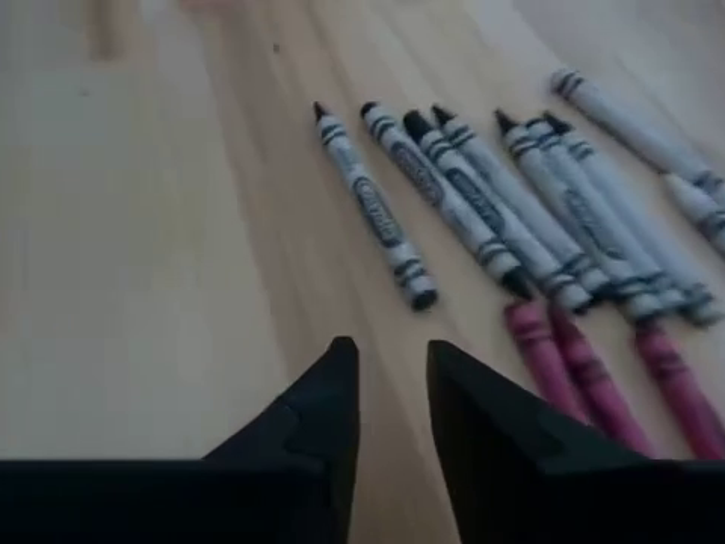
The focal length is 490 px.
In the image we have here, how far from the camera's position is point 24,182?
168mm

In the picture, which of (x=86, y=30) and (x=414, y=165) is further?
(x=86, y=30)

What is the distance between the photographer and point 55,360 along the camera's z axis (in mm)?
137

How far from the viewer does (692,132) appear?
0.615ft

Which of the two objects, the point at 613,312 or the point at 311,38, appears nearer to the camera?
the point at 613,312

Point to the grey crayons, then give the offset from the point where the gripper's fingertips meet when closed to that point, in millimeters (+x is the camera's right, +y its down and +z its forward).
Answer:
(468, 197), offset (27, -43, 53)

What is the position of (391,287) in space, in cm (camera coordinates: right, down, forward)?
(0.9, 0.5, 15.1)

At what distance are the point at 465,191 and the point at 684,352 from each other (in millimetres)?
80

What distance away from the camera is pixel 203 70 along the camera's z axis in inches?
7.80

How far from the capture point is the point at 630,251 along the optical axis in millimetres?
152

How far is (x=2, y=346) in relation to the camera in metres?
0.14

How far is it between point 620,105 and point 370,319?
0.416ft

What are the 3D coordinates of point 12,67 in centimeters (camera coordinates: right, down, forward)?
(-14.3, -8.4, 19.6)

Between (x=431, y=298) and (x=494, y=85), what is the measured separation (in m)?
0.10

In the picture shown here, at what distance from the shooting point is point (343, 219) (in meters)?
0.16

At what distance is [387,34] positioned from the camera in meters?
0.21

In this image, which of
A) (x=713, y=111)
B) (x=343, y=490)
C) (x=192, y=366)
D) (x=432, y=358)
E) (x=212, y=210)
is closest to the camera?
(x=343, y=490)

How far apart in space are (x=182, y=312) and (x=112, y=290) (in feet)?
0.08
